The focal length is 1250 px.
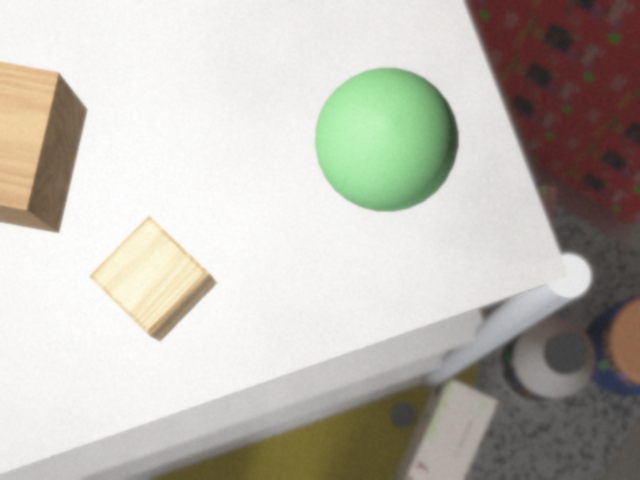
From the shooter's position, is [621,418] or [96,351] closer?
[96,351]

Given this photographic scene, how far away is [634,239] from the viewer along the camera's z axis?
6.563 ft

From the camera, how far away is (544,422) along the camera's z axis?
3.376 ft

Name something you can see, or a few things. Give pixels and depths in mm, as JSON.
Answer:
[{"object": "cube", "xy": [153, 279], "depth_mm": 360}]

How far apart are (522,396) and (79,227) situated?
0.671m

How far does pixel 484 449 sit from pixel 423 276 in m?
0.670

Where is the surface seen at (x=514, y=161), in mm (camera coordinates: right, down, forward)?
(61, -25, 390)

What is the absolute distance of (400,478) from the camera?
918 millimetres

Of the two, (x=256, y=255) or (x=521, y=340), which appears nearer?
(x=256, y=255)

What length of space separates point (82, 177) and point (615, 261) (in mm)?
734

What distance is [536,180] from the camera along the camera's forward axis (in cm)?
201.9

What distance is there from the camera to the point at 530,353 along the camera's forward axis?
0.910 metres

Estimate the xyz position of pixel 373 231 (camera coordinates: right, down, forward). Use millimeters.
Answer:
(17, -3, 387)

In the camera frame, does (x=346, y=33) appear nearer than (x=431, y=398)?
Yes

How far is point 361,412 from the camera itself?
1.032m

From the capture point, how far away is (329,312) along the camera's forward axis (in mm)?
383

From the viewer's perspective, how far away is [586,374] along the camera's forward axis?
2.995ft

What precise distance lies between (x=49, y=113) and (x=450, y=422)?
55.8 centimetres
